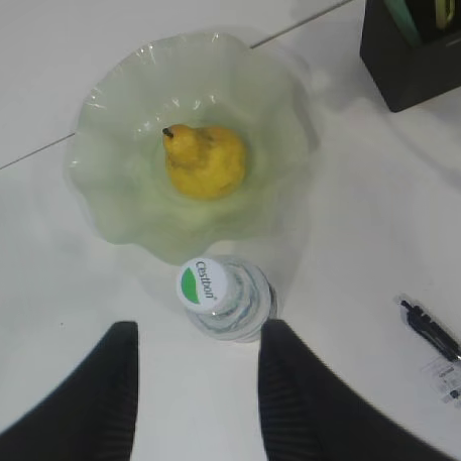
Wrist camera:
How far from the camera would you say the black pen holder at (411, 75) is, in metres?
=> 0.390 meters
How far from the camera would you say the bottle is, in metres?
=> 0.274 meters
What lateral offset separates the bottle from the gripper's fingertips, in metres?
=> right: 0.018 meters
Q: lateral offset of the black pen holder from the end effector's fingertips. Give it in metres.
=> right: 0.170 meters
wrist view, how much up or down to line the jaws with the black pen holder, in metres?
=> up: 0.042 meters
